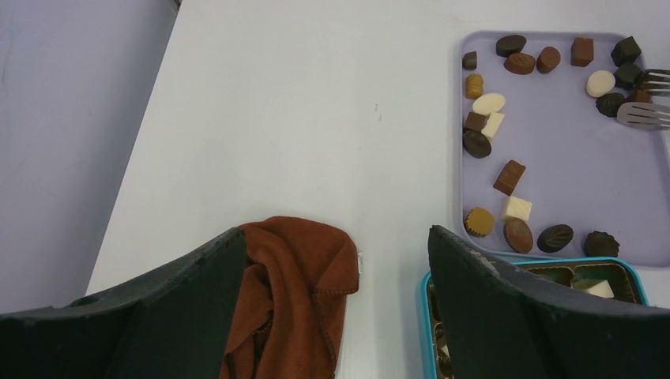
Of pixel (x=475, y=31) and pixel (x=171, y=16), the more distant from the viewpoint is pixel (x=171, y=16).
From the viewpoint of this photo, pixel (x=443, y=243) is 13 centimeters away.
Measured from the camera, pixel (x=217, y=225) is 40 centimeters away.
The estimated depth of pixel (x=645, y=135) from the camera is 39 centimeters.
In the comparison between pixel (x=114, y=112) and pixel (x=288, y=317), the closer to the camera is pixel (x=288, y=317).
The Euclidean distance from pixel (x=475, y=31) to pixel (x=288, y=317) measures 43 centimeters.
